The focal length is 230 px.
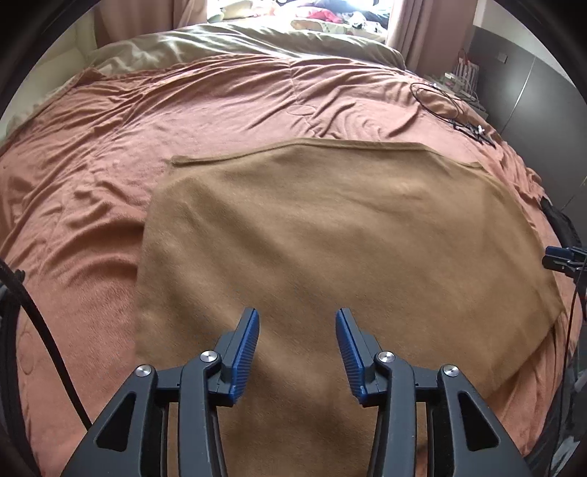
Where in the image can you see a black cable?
(40, 330)

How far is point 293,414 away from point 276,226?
0.457 ft

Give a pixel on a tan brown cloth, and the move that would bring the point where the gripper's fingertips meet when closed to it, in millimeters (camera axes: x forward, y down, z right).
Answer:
(330, 235), offset (54, -51, 30)

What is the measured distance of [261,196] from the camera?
200 mm

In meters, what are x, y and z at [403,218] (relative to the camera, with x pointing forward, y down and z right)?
(0.199, -0.035, 0.106)

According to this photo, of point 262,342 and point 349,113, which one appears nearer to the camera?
point 262,342

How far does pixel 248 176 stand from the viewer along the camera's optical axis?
212mm

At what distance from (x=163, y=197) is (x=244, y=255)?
10.1 centimetres

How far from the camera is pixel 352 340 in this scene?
0.091 metres

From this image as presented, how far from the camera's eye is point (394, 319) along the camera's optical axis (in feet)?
0.485

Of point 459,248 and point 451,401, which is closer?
point 451,401

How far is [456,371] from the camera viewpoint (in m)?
0.063

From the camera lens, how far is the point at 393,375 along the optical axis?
6.7 centimetres

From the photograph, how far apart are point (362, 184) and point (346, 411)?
0.691ft

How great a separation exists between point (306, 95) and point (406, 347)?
1.511ft

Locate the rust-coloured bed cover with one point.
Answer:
(109, 154)

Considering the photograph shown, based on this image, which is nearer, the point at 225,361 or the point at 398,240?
the point at 225,361

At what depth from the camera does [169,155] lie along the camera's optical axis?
10.11 inches

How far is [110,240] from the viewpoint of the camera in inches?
6.64

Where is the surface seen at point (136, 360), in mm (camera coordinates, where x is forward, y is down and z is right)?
(120, 77, -114)
